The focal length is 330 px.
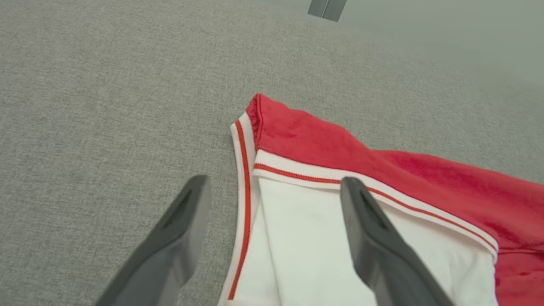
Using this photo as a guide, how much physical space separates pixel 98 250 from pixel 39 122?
0.328 feet

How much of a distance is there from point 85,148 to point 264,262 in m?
0.131

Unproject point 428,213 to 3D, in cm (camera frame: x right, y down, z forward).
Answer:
(9.9, 3.8, 20.4)

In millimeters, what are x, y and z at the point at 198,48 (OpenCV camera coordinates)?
(-66, -95, 296)

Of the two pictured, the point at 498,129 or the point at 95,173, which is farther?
the point at 498,129

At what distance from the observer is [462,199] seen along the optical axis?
24.0cm

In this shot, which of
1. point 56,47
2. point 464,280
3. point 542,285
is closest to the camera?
point 464,280

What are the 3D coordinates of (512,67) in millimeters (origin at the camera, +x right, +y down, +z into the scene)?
(592, -210, 802)

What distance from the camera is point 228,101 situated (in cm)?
25.7

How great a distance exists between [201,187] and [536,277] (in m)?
0.243

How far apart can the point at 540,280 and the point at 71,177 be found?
0.308 m

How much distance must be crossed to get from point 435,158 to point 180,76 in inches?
8.38

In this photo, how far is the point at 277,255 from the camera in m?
0.174

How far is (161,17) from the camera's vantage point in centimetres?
32.2

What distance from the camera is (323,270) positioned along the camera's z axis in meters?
0.177

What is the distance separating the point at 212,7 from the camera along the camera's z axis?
0.363 metres

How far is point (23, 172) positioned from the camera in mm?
179

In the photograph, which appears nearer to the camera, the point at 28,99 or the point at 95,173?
the point at 95,173

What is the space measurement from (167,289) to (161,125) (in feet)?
0.561

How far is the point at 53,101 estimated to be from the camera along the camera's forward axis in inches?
8.57

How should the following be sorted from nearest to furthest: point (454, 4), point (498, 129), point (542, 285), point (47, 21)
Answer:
point (542, 285)
point (47, 21)
point (498, 129)
point (454, 4)

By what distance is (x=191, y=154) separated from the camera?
215 millimetres

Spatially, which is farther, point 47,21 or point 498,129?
point 498,129
